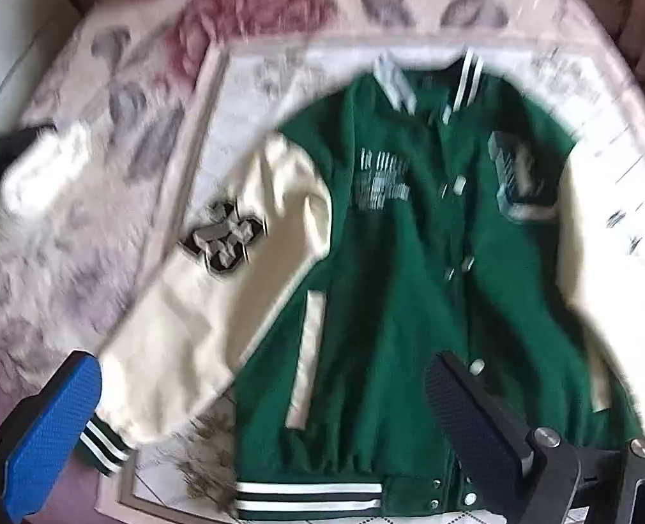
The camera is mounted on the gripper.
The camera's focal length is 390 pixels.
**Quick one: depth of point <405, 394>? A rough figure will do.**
It's about 41 cm away.

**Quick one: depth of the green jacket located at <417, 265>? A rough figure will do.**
It's about 48 cm away.

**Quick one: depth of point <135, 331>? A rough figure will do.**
It's about 47 cm away.

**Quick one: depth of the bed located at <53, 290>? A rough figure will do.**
It's about 52 cm away.

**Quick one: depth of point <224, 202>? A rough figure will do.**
It's about 53 cm away.

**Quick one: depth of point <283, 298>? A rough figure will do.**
It's about 47 cm away.

